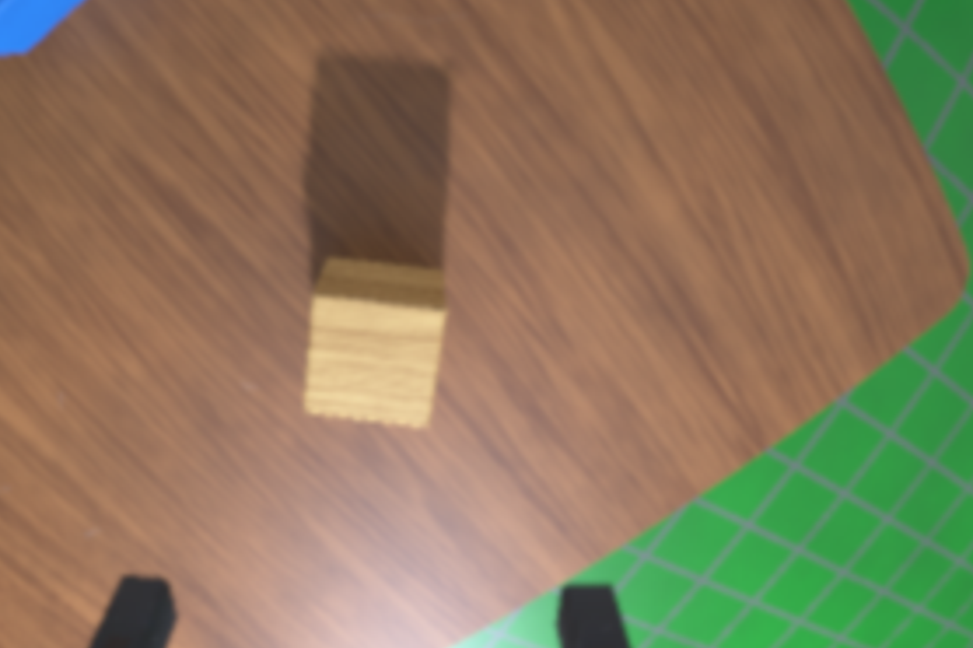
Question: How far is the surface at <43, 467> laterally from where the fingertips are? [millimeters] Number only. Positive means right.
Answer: -132

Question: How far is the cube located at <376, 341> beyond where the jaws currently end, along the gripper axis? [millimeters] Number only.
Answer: 88

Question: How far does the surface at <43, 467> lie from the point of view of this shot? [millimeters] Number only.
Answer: 273

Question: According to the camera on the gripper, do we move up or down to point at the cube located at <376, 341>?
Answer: up

